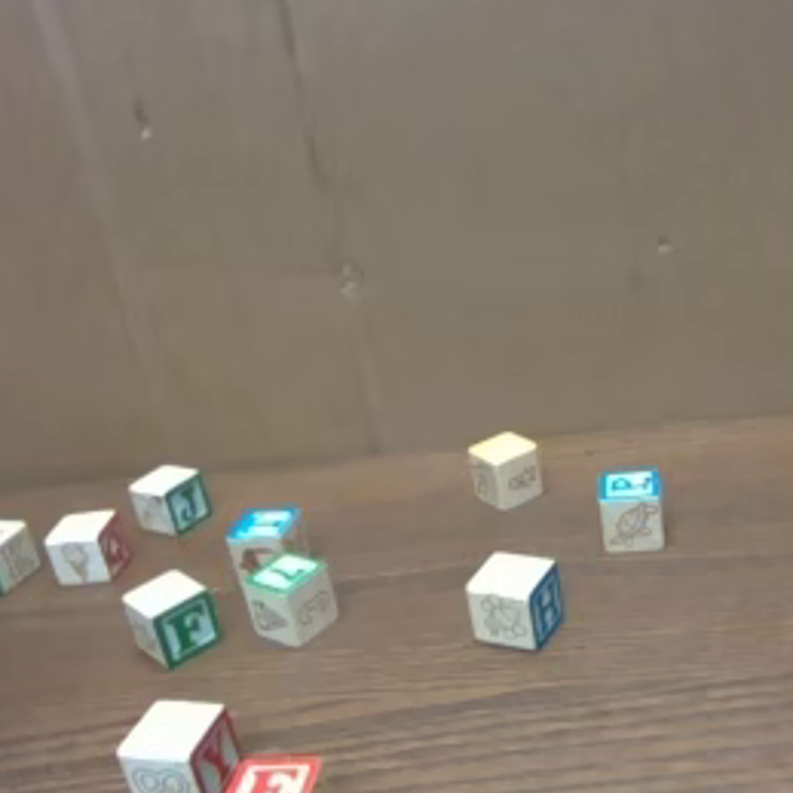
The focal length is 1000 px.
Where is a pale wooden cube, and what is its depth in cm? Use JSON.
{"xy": [182, 745], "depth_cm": 36.3}
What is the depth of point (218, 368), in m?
0.637
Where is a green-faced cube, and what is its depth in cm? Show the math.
Location: (166, 604)
Edges: (153, 579), (191, 655)
Size in the image = √((191 - 153)² + (655 - 579)²) = 85 px
True size ≈ 4.0 cm
Distance = focal length · true size / size in the image = 1000 · 4.0 / 85 = 47.1 cm
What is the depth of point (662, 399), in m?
0.615
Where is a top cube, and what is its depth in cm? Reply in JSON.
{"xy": [506, 482], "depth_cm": 54.7}
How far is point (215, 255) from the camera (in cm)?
60.5
